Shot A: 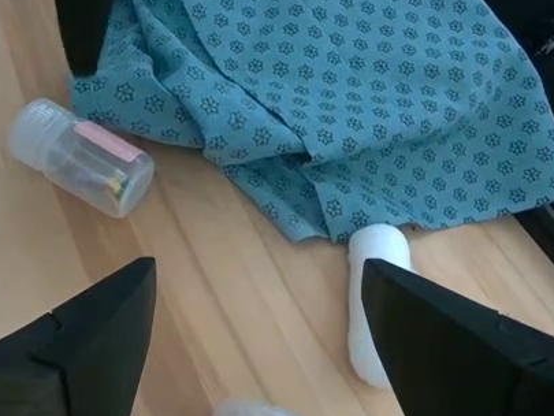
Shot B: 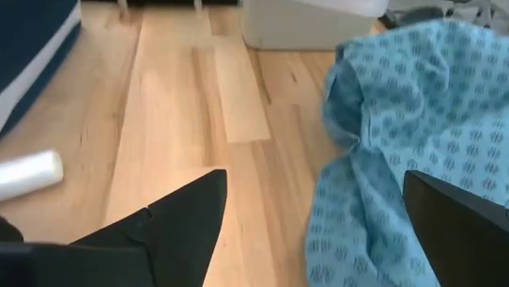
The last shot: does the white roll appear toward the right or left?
left
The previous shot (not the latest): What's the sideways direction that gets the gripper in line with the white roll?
right
